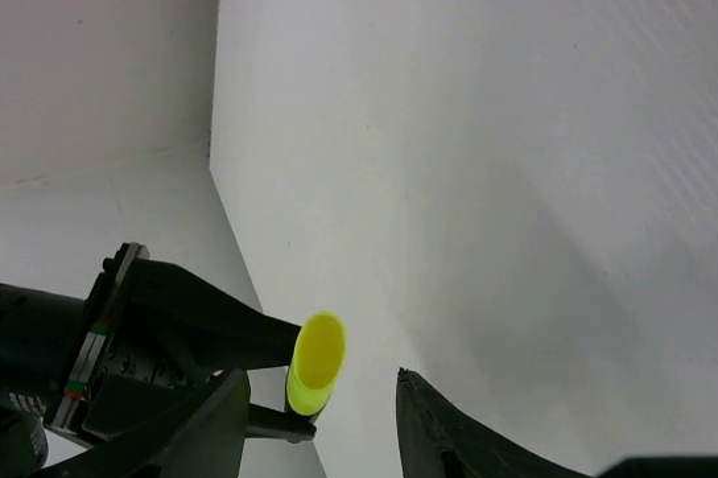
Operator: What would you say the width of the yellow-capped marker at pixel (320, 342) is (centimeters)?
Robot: 1.5 centimeters.
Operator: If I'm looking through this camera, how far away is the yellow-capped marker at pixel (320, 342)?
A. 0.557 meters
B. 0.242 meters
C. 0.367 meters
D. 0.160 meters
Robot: D. 0.160 meters
